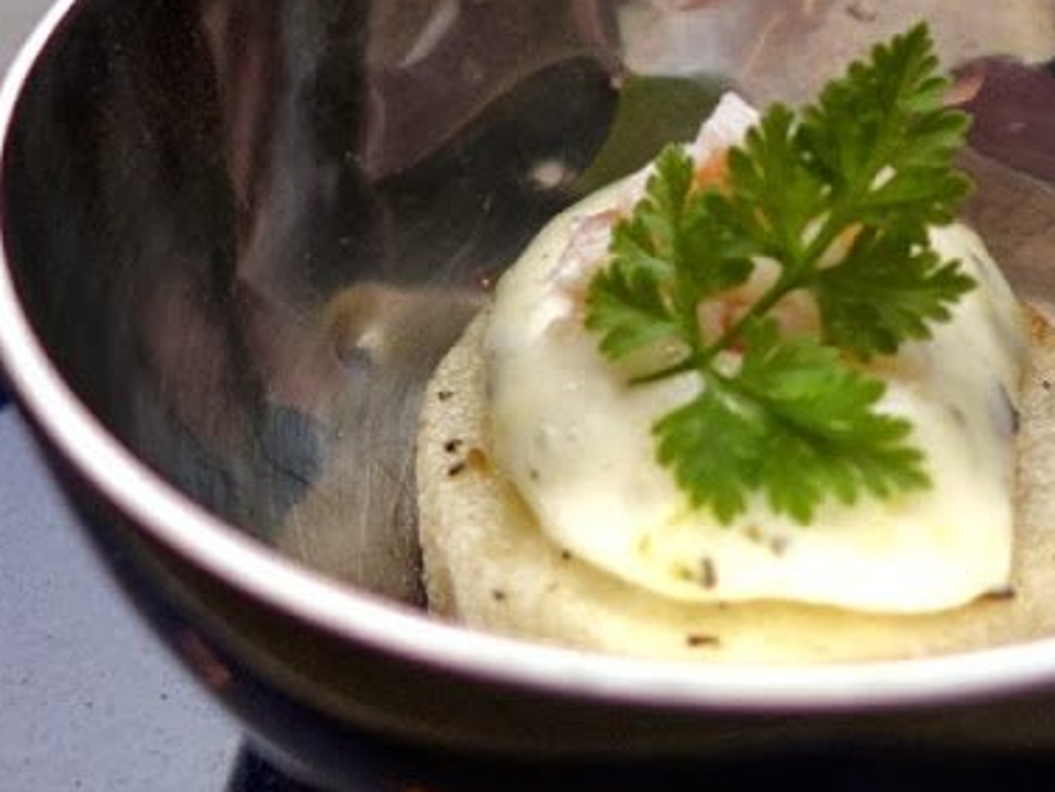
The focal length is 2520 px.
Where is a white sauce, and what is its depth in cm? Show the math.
Position in the image: (756, 552)
Endpoints: (493, 396), (1008, 496)
Apparent span = √((1008 − 493)² + (496 − 396)²) = 525 px
Actual span ≈ 3.7 cm
Distance = focal length × actual span / apparent span = 2520 × 3.7 / 525 = 17.8 cm
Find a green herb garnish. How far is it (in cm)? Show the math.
Position in the image: (796, 242)
Endpoints: (701, 505), (913, 29)
Apparent span = √((913 − 701)² + (505 − 29)²) = 521 px
Actual span ≈ 3.7 cm
Distance = focal length × actual span / apparent span = 2520 × 3.7 / 521 = 17.9 cm
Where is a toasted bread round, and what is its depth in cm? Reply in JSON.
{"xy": [645, 622], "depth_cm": 17.3}
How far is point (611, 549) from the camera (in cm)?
17.4
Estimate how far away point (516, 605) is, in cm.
17.8
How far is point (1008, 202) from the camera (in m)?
0.229
